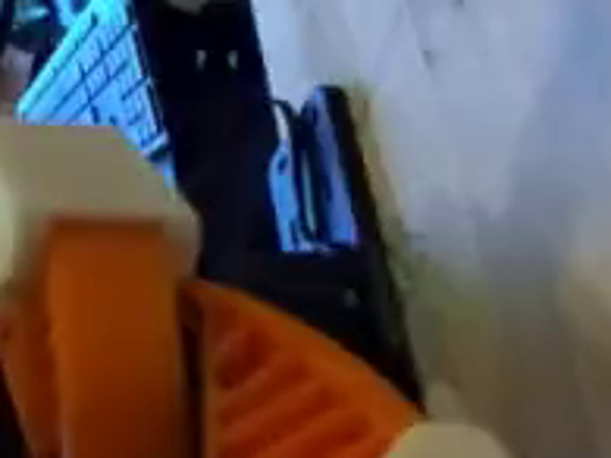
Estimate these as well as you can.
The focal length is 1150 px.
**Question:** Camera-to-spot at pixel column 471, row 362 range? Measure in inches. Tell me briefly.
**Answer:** 15.6 inches or so.

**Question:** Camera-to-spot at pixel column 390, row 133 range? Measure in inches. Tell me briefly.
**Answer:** 17.7 inches or so.

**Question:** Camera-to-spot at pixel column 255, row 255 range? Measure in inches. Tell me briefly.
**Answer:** 18.0 inches or so.

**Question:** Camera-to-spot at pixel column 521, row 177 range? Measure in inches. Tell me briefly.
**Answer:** 14.6 inches or so.

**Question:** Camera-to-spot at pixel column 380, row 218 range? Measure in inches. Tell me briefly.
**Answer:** 18.1 inches or so.

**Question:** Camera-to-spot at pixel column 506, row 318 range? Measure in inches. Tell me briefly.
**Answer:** 14.8 inches or so.

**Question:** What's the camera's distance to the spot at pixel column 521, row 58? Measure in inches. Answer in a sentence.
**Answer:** It's 14.6 inches away.

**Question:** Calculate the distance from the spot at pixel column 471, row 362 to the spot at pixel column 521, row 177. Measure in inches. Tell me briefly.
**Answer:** Straight line: 2.6 inches.

